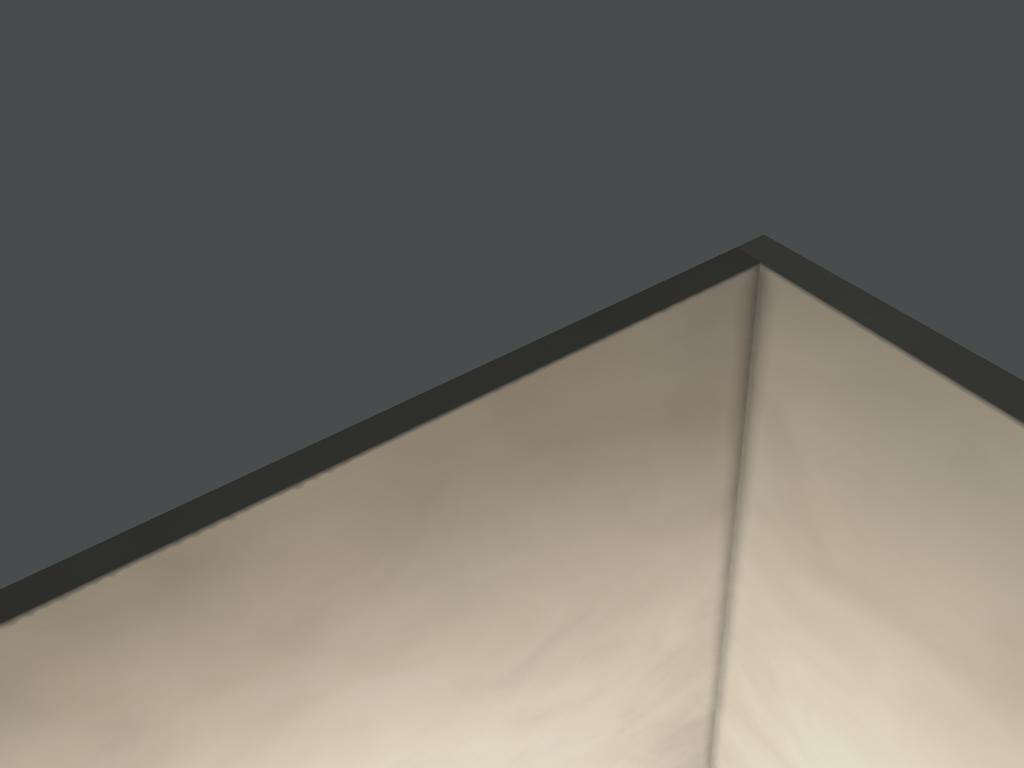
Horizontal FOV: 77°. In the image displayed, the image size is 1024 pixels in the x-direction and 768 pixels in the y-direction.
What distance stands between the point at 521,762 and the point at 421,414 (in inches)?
49.53

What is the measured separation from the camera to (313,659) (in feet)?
3.319

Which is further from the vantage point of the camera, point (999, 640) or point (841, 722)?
point (841, 722)

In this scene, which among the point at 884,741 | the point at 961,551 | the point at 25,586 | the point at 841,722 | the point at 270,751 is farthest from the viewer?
the point at 841,722

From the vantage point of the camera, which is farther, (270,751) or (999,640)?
(270,751)

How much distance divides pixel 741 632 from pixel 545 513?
89.6 cm

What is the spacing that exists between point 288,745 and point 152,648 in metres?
0.410

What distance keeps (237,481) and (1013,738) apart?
1109 millimetres

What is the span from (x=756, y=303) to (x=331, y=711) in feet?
3.269

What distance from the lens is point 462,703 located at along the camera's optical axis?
1322 millimetres

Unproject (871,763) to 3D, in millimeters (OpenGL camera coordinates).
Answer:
(733, -774, -1300)

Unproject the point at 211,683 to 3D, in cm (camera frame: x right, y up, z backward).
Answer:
(-44.1, -44.0, -93.6)

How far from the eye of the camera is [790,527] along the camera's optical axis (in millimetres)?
1185

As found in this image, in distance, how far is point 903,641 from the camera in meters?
1.018

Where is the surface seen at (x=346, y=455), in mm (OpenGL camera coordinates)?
(-211, -91, -811)

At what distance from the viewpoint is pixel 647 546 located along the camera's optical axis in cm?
128.3

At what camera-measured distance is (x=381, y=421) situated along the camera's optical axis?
844 mm

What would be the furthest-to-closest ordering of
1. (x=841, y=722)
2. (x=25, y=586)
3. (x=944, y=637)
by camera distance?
(x=841, y=722), (x=944, y=637), (x=25, y=586)

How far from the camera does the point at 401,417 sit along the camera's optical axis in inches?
33.18

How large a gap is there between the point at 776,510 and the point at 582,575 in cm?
38.8

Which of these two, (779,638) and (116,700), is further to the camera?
(779,638)

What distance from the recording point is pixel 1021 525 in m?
0.719

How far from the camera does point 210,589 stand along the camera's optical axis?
32.60 inches
